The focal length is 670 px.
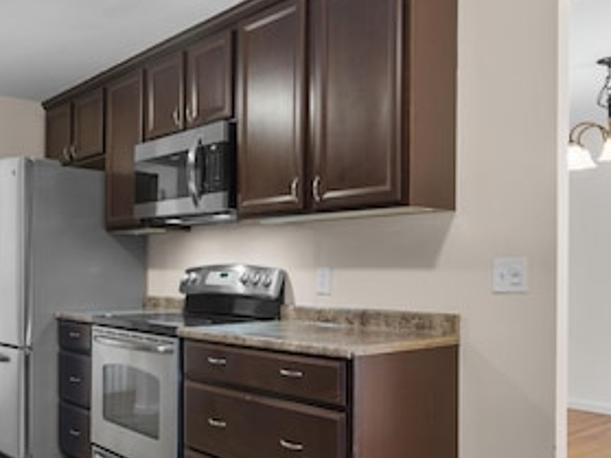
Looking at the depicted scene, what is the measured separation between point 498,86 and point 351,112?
50cm

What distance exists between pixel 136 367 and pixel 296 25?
1.58 meters

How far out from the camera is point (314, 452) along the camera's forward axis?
2.12 meters

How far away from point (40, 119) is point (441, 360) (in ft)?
10.8

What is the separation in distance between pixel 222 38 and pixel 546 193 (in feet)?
5.16

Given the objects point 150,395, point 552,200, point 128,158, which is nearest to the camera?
point 552,200

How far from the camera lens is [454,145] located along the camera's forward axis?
8.34 feet

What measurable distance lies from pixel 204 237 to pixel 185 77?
866mm

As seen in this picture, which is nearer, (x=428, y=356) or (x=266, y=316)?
(x=428, y=356)

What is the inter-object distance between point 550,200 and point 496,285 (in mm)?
329

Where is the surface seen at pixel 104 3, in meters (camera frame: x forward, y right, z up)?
(2.90, -0.89, 0.98)

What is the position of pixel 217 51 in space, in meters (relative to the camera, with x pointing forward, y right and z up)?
(3.09, -0.41, 0.80)

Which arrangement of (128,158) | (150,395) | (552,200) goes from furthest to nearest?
(128,158) → (150,395) → (552,200)

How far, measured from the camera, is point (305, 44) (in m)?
2.67

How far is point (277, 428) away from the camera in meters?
2.24

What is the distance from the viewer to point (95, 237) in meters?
3.77

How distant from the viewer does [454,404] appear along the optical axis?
2440 mm

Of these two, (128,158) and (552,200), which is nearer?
(552,200)

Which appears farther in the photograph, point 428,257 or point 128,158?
point 128,158

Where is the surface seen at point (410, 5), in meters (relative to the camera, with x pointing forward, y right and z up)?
(2.39, 0.33, 0.74)

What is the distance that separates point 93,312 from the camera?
3.64 metres

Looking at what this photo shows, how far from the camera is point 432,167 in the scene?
2.43m

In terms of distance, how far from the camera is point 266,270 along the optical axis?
3.19 m
